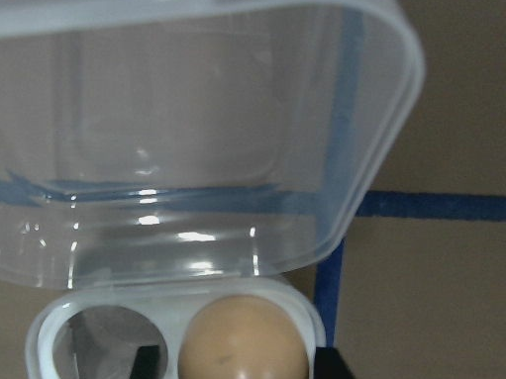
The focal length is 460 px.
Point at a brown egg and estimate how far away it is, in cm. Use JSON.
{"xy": [243, 359], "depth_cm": 12.9}
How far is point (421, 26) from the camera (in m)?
0.166
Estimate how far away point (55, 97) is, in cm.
17.3
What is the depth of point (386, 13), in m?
0.164
